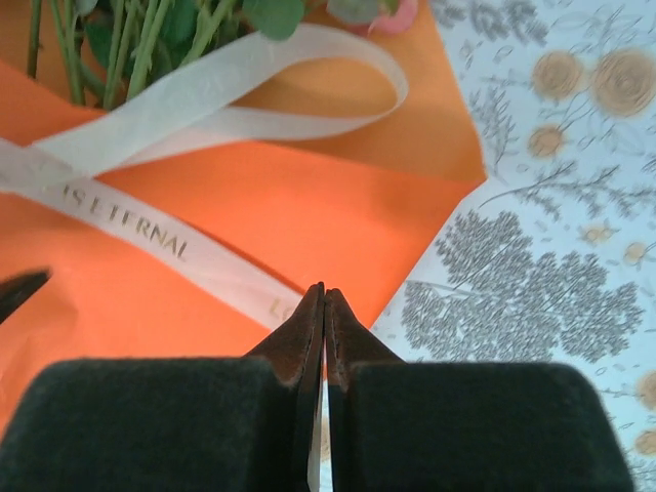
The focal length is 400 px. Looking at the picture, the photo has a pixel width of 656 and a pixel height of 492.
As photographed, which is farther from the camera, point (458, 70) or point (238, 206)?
point (458, 70)

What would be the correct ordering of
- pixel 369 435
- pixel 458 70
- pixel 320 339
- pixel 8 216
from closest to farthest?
1. pixel 369 435
2. pixel 320 339
3. pixel 8 216
4. pixel 458 70

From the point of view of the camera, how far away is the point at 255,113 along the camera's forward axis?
0.726 feet

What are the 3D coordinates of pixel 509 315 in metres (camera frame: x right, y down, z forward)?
(0.119, 0.047, 0.265)

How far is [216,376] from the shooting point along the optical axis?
0.112ft

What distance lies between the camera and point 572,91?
0.793 feet

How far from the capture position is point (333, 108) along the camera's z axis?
24.7 centimetres

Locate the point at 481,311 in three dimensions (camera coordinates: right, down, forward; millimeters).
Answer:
(100, 44, 265)

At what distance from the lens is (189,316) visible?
0.758ft

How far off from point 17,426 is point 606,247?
0.302 meters

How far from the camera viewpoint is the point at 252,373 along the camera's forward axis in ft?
0.114

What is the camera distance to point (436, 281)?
26.3 centimetres

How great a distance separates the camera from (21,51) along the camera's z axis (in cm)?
22.7

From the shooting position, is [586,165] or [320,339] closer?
[320,339]

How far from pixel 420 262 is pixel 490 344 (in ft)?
0.242

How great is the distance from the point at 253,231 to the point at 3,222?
0.133 metres

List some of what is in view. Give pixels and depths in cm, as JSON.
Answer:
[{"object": "ribbon", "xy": [132, 231], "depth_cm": 22.2}, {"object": "stems", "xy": [146, 52], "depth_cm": 20.2}]

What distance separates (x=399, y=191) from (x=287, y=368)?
0.140 metres
